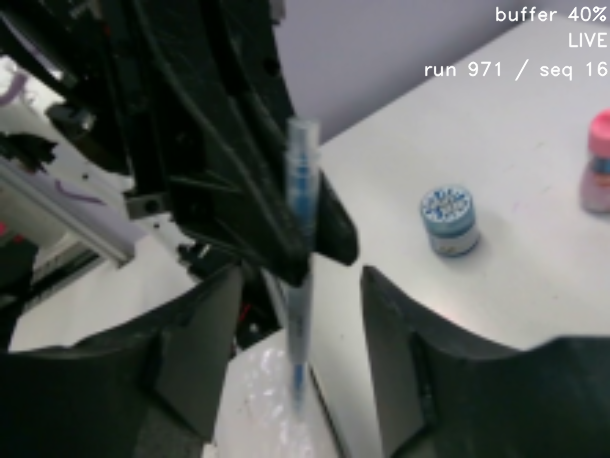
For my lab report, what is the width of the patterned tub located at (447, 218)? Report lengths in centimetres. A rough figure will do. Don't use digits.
six centimetres

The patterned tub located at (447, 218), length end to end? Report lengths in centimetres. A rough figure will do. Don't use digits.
nine centimetres

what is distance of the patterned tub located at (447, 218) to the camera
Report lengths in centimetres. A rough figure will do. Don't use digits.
forty-five centimetres

